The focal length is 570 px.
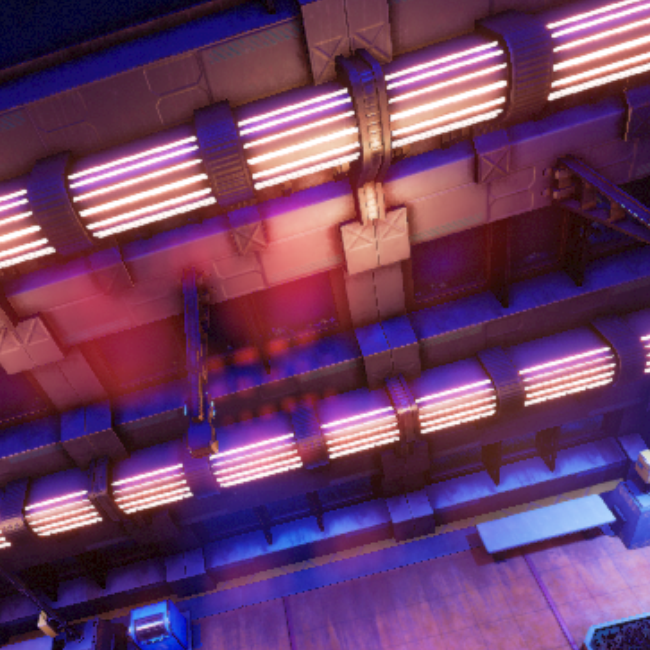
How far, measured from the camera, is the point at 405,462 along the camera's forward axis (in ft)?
35.1

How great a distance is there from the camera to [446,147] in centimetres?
749

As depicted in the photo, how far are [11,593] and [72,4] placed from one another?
461 inches

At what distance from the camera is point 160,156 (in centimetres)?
603

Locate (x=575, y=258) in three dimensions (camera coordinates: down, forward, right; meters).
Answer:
(-0.94, 9.52, 3.83)

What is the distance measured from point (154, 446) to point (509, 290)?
6.30 m

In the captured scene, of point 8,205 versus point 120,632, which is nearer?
point 8,205

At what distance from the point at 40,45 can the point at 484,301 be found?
6.95 metres

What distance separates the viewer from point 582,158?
800 centimetres

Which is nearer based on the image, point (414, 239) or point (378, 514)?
point (414, 239)

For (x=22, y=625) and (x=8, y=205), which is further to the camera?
(x=22, y=625)

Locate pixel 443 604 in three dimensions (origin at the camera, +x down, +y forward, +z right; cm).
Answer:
(557, 1101, 232)

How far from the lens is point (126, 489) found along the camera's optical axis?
28.4ft

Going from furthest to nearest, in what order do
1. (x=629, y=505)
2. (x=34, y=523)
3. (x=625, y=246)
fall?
(x=629, y=505), (x=625, y=246), (x=34, y=523)

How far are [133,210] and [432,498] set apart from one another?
351 inches

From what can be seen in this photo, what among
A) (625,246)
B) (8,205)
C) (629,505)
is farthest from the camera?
(629,505)

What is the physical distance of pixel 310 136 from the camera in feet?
20.2

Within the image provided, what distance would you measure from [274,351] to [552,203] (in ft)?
14.7

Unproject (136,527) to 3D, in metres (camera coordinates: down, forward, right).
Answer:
(3.78, 9.98, -3.50)

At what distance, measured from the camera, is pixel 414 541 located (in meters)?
12.2

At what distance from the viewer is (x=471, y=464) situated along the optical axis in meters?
12.4

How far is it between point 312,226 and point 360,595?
25.8 ft

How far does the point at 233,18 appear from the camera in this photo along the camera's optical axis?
21.2 ft
